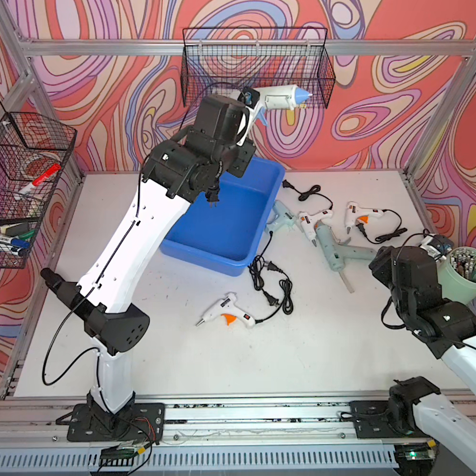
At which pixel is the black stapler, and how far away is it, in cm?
(50, 278), 92.6 cm
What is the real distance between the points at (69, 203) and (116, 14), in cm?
63.0
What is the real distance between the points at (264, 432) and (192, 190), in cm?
58.2
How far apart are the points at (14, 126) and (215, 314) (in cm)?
67.8
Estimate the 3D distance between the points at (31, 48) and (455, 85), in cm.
115.8
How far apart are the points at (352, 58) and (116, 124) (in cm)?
73.2
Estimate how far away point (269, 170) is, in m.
1.081
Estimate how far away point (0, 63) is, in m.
0.861
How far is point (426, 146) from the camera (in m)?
1.169
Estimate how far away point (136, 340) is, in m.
0.519
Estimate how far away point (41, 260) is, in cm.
103.9
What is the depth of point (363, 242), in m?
1.046
